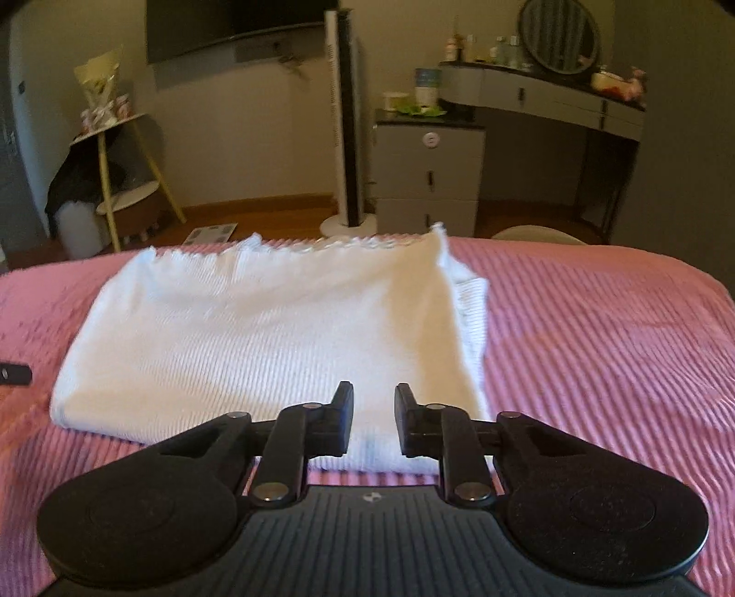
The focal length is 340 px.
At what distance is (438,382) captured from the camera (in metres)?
0.247

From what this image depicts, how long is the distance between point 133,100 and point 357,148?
4.317 ft

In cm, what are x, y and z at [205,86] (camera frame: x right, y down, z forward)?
(-83.7, -113.7, 128.9)

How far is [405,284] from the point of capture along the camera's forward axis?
0.340 metres

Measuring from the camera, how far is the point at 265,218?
1683 millimetres

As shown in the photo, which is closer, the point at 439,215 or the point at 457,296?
the point at 457,296

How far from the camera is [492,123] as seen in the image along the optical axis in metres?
1.415

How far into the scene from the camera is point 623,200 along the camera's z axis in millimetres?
1211

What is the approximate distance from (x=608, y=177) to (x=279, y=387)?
1.800 meters

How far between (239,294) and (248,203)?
1.603 meters

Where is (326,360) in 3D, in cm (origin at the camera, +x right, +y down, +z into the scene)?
(-3.7, 3.6, 26.6)

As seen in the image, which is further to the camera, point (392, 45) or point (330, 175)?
point (330, 175)

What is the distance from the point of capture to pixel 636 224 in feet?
3.754

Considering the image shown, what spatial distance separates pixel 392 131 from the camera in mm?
1091

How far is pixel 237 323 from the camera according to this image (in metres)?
0.288

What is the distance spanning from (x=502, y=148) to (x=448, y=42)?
2.008 feet

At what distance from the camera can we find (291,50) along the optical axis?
4.021ft

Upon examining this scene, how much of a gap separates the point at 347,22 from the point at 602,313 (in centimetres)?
132.9

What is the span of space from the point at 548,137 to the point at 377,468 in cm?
181.2

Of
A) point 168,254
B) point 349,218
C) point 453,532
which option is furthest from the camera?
point 349,218

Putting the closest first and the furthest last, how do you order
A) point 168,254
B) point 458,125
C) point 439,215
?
1. point 168,254
2. point 458,125
3. point 439,215

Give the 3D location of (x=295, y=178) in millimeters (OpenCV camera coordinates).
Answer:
(-409, -709, 1677)

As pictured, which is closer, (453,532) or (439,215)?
(453,532)
